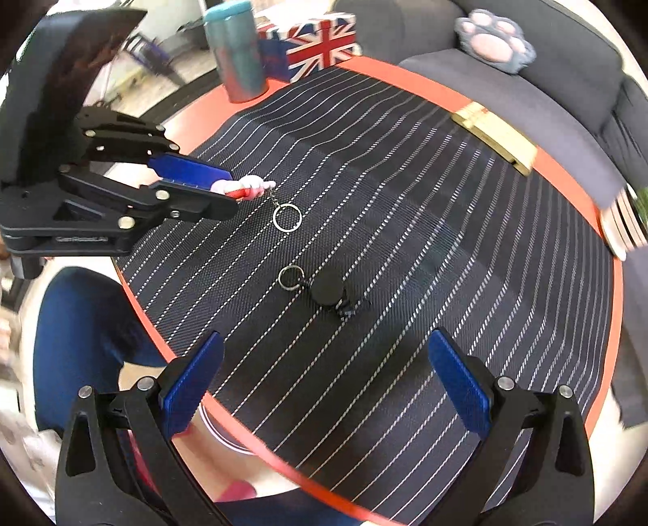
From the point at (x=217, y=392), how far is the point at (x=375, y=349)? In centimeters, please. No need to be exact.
12 cm.
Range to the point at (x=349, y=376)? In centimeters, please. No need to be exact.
16 cm.
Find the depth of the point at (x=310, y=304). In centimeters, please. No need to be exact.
18 cm.
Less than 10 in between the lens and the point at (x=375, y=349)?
Yes.
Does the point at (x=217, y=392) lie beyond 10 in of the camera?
No.
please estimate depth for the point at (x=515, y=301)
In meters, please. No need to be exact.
0.17 m.
